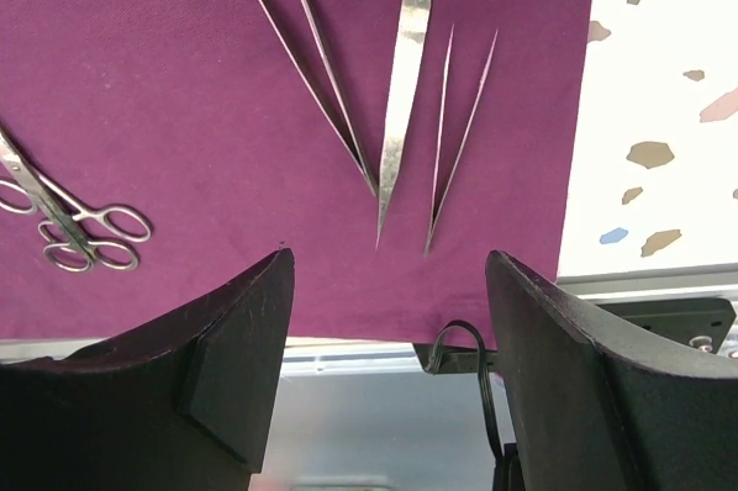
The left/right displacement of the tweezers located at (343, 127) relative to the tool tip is two centimetres left.
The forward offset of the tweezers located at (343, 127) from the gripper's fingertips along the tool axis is eight centimetres.
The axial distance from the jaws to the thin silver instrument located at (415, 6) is eight centimetres.
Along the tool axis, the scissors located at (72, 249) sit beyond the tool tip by eight centimetres.
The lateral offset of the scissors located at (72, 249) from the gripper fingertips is nineteen centimetres left.
